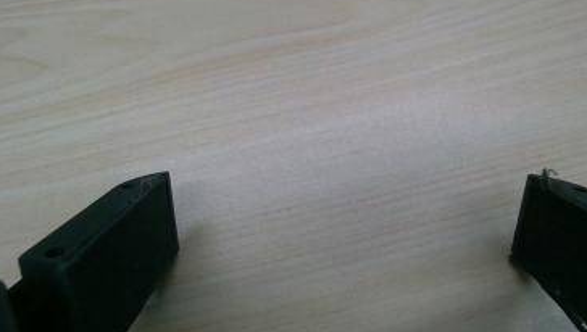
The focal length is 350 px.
Which is farther out, the spot at <245, 203> or the spot at <91, 74>?
The spot at <91, 74>
What is the distance between the camera and the spot at <415, 218>?
10.0 centimeters
The spot at <170, 249> closer than 5 centimeters to the lens?
No
What's the camera's distance to the spot at <247, 319>?
9.2 centimeters
Which is further into the scene, the spot at <558, 105> or the spot at <141, 276>?
The spot at <558, 105>
From the spot at <170, 249>, how far is the spot at <415, 218>?
6.8 centimeters
Let me check the distance from the spot at <247, 319> to the spot at <558, 105>.
12.2 centimeters
